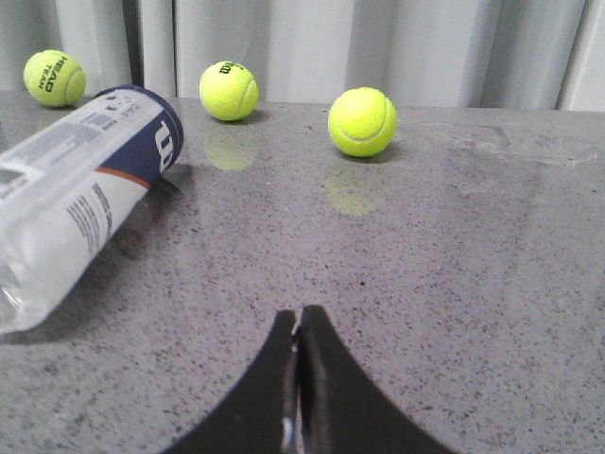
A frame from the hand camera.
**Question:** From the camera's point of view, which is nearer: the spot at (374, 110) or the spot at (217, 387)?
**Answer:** spot at (217, 387)

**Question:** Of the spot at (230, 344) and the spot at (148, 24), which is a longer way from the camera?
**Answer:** spot at (148, 24)

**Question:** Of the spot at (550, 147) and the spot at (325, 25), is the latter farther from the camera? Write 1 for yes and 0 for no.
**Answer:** 1

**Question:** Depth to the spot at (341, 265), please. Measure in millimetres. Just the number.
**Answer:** 294

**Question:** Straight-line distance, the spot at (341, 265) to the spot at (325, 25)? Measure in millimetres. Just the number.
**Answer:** 414

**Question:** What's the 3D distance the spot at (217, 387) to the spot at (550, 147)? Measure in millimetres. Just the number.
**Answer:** 459

